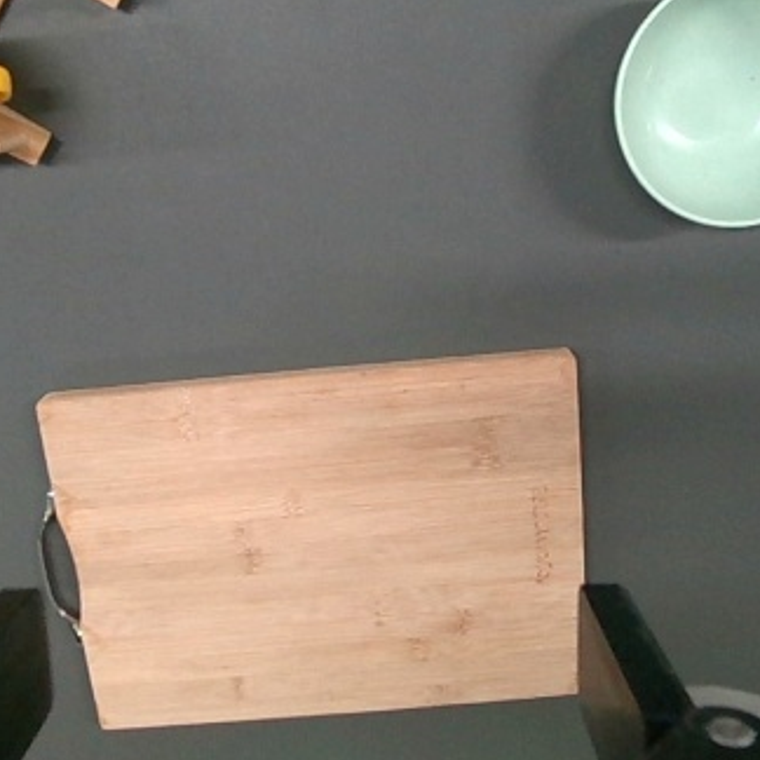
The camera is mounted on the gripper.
Q: Question for the scene: gripper goes 0.2 meters ahead in its facing direction — is the board seen at 322,528 still beyond it?
A: yes
